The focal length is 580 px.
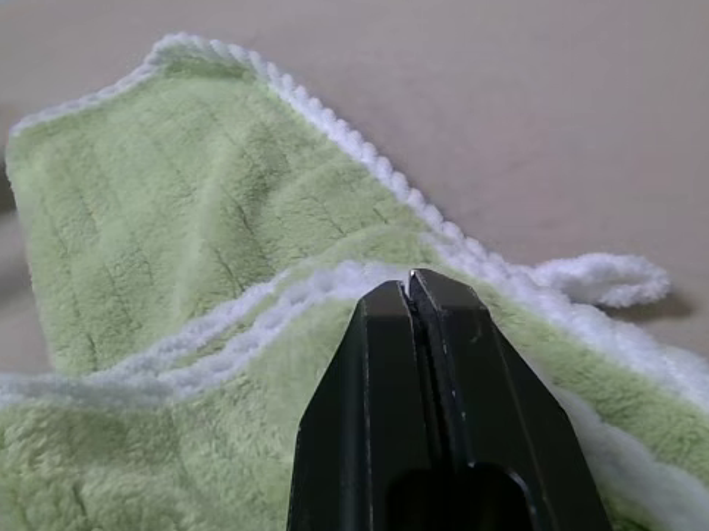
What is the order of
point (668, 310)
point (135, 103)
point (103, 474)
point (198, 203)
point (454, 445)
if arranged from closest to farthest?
point (454, 445), point (103, 474), point (668, 310), point (198, 203), point (135, 103)

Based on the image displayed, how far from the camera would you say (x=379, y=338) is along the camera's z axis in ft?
0.24

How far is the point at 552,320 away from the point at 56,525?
0.09m

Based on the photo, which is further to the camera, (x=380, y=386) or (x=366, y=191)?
(x=366, y=191)

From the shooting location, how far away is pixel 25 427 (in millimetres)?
93

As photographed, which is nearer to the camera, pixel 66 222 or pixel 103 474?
pixel 103 474

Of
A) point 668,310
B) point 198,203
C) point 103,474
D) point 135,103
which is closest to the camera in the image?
point 103,474

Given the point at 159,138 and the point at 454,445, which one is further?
the point at 159,138

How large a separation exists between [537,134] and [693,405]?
13.1 centimetres

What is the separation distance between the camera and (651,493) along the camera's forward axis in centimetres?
7.7

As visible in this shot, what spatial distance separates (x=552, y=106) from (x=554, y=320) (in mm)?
126

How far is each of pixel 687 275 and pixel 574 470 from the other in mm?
104

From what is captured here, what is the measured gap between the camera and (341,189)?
17.8 cm

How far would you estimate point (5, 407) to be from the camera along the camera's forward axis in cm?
9.5

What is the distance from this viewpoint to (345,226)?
0.524ft

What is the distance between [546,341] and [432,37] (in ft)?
0.67

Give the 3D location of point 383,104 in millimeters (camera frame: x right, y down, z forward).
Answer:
(12, -66, 237)

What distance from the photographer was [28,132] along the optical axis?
10.88 inches

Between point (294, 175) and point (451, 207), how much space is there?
51 mm

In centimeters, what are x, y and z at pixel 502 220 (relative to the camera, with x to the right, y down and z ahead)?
(4.4, -1.3, 17.3)

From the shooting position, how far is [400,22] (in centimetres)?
28.7

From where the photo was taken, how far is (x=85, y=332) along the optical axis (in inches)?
6.94

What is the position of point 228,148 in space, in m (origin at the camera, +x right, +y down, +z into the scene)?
(-0.045, -0.041, 0.205)
